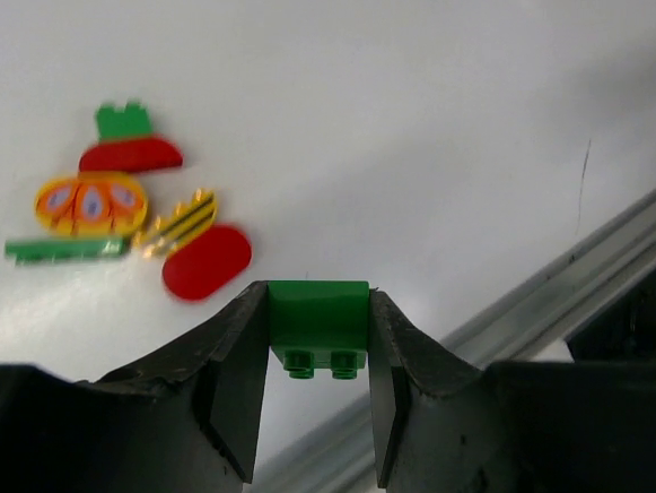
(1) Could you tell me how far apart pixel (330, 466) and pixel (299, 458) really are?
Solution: 0.029 m.
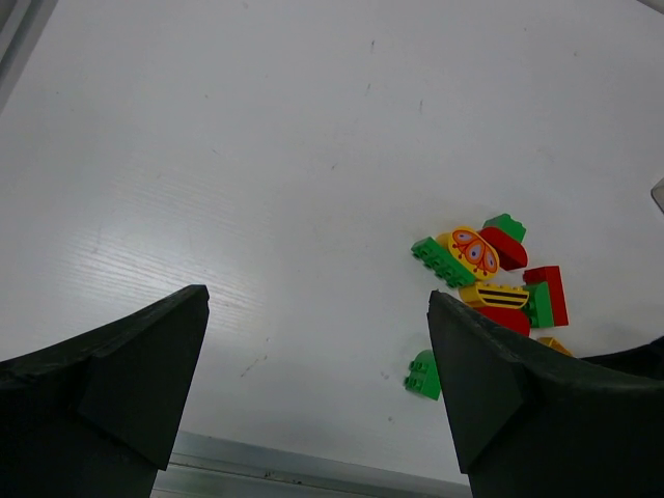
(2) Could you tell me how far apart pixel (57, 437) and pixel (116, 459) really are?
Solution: 0.024 m.
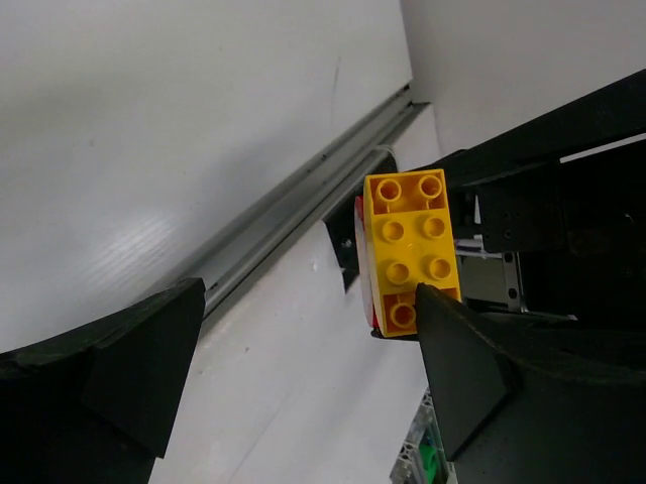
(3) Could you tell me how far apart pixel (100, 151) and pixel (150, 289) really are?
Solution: 0.107 m.
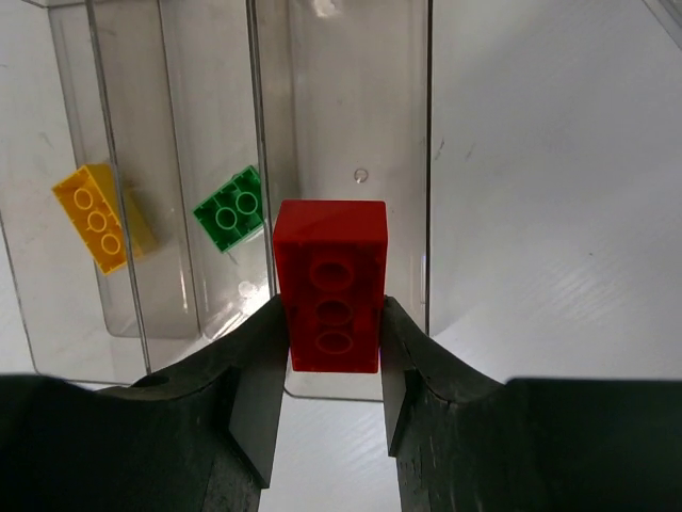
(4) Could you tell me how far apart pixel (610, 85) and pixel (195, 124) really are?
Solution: 0.239 m.
